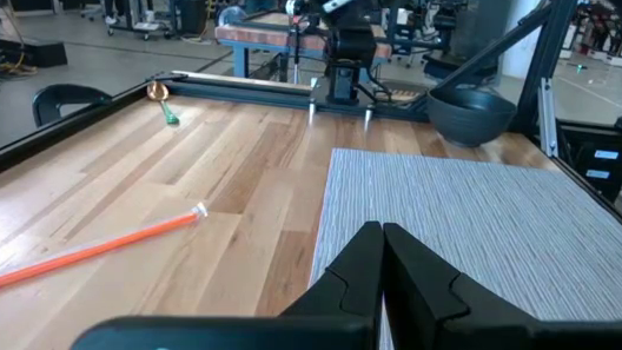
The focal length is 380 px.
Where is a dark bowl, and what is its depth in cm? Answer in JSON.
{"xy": [471, 114], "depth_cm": 60.6}
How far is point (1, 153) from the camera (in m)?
0.426
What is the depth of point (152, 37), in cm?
494.3
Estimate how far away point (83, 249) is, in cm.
32.3
